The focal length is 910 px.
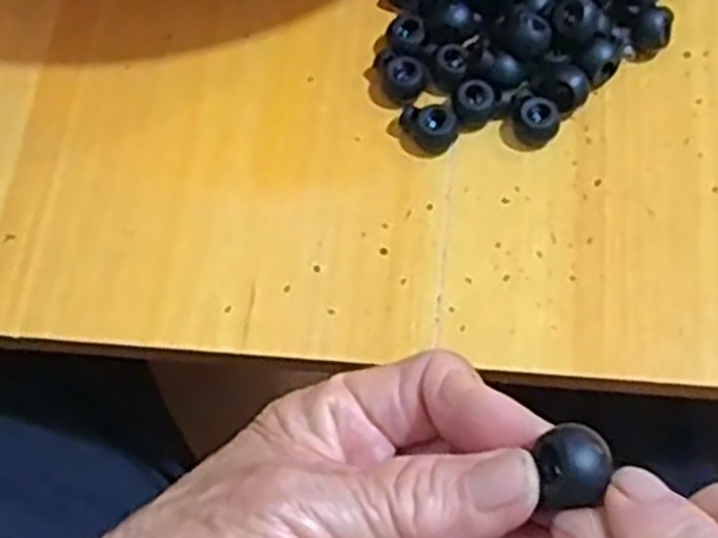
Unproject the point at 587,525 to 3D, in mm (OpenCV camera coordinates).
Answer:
(48, 54, 186)

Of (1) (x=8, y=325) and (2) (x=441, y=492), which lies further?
(1) (x=8, y=325)

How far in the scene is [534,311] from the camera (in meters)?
0.322

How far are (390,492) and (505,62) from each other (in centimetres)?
20.4

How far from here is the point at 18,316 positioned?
33.3 centimetres

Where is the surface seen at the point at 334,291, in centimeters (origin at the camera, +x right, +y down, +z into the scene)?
(-0.8, 0.8, 33.1)

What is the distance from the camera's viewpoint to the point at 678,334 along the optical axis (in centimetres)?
31.6

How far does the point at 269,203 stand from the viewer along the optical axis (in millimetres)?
349

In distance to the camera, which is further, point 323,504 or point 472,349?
point 472,349

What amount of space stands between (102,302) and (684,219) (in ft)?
0.709

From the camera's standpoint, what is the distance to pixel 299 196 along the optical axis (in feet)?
1.147

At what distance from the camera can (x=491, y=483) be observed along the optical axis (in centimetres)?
19.6

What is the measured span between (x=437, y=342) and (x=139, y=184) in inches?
5.05

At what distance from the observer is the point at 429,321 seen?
1.058 feet

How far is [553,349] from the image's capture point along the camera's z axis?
31.6 centimetres

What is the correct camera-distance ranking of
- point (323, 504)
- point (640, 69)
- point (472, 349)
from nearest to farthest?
point (323, 504)
point (472, 349)
point (640, 69)

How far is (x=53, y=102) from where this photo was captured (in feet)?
1.216

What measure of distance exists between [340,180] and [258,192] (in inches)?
1.22

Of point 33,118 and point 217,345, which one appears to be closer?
point 217,345

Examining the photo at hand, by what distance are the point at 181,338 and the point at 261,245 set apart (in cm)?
4.5

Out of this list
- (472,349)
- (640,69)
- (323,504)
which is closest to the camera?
(323,504)

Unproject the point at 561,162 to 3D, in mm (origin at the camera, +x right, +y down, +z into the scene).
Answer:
(79, -41, 347)

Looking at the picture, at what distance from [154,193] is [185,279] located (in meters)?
0.038
